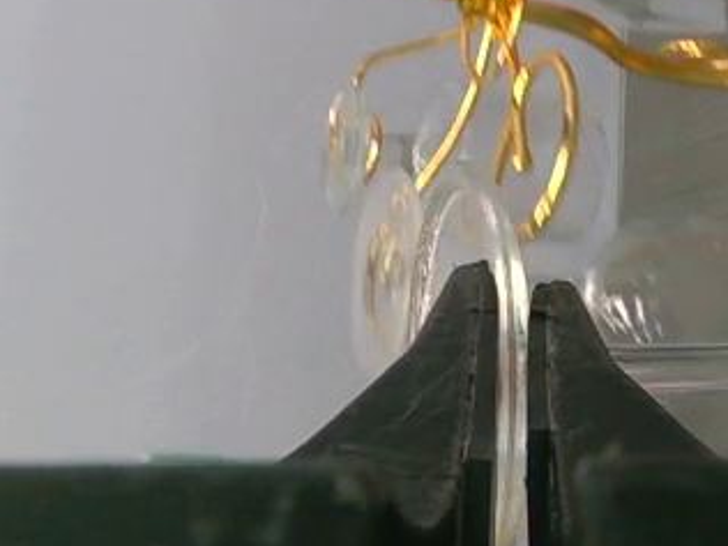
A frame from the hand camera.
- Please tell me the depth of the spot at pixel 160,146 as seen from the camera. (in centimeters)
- 83.7 cm
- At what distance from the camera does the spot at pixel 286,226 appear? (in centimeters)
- 86.2 cm
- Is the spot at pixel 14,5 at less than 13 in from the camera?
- No
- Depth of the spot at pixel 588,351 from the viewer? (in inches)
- 4.3 in
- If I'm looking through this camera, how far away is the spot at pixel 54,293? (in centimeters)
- 80.5 cm
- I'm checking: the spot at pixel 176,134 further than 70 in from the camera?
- No
